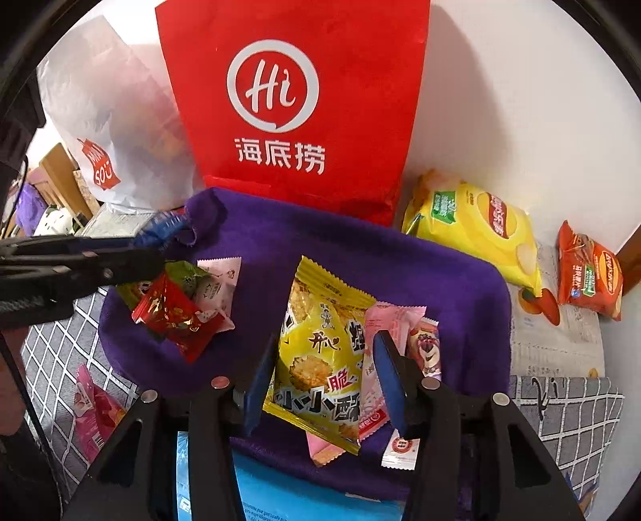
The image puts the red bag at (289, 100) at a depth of 154 millimeters.
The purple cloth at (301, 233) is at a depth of 246 millimeters.
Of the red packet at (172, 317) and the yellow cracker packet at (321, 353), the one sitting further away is the red packet.
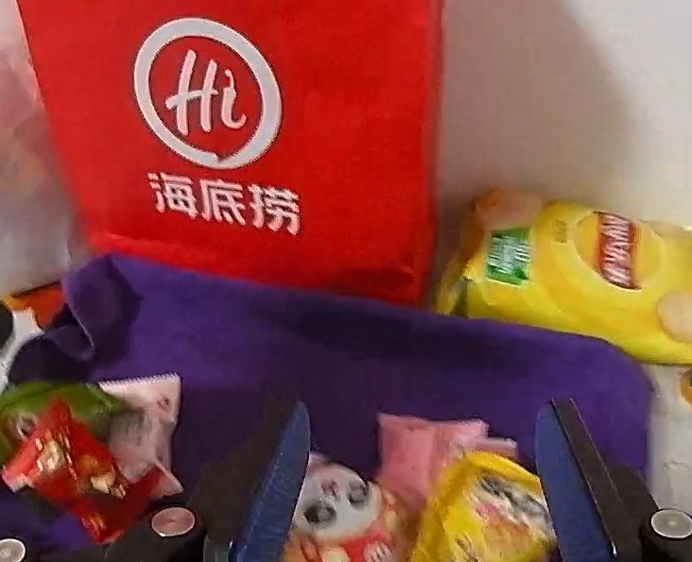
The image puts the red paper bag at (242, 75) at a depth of 260 millimeters.
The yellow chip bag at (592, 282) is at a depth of 328 millimeters.
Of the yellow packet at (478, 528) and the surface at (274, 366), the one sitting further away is the surface at (274, 366).
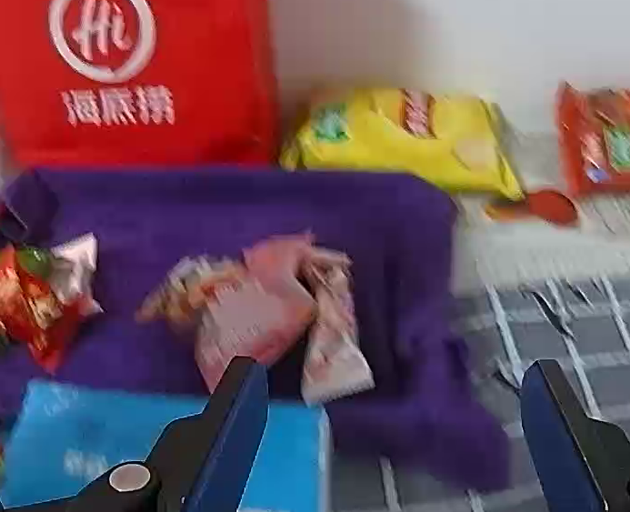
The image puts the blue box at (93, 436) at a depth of 233 millimeters.
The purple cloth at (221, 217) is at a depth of 422 millimeters.
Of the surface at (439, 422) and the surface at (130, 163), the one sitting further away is the surface at (130, 163).
